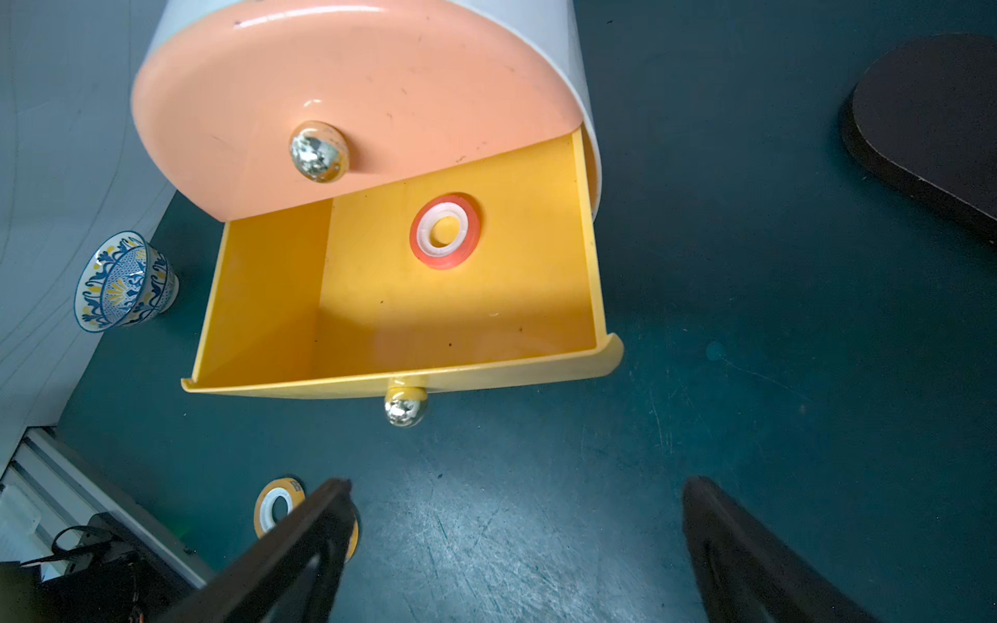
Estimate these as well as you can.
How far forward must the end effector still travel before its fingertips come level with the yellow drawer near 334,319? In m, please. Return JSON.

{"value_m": 0.172}

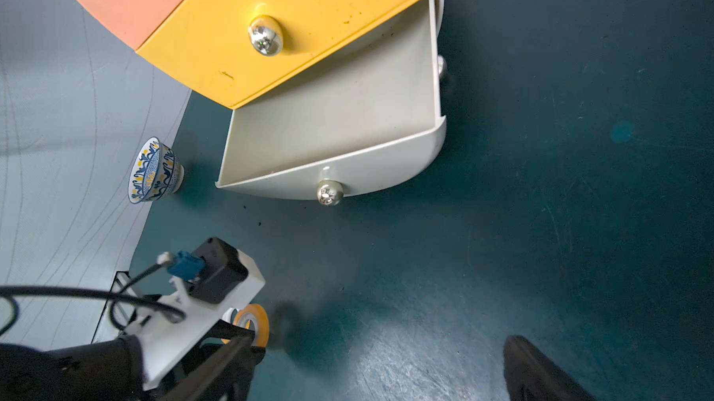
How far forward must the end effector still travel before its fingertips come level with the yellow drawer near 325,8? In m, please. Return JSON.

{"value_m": 0.151}

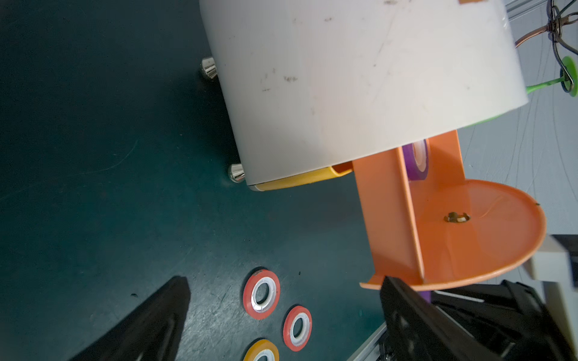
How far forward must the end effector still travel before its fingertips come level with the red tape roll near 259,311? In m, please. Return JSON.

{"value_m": 0.095}

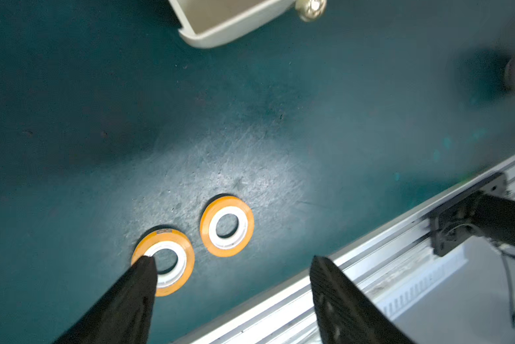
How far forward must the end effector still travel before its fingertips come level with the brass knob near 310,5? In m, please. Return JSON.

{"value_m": 0.118}

